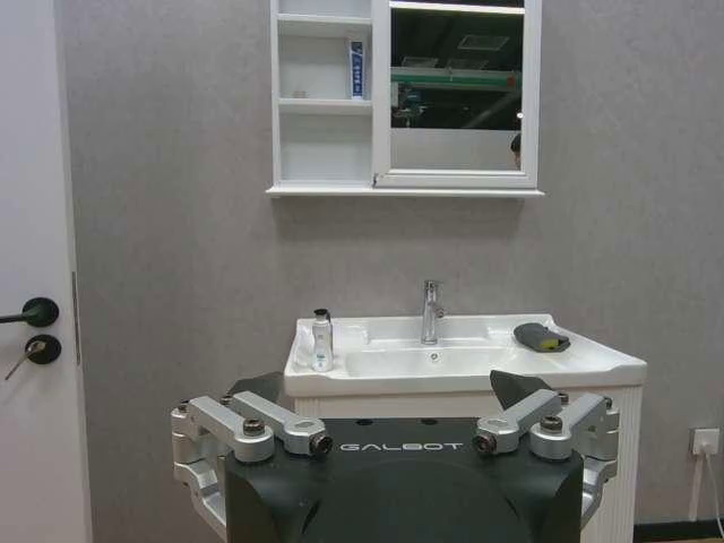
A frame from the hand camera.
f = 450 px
- point (479, 41) observed depth: 1.26 m
- true distance point (458, 283) to point (154, 394): 1.00 m
- depth reading for point (190, 310): 1.34 m
- 3D distance between point (479, 41) and point (618, 306): 0.96 m
- straight-line distance point (625, 172) to point (190, 310): 1.45 m
- depth reading for point (458, 283): 1.42 m
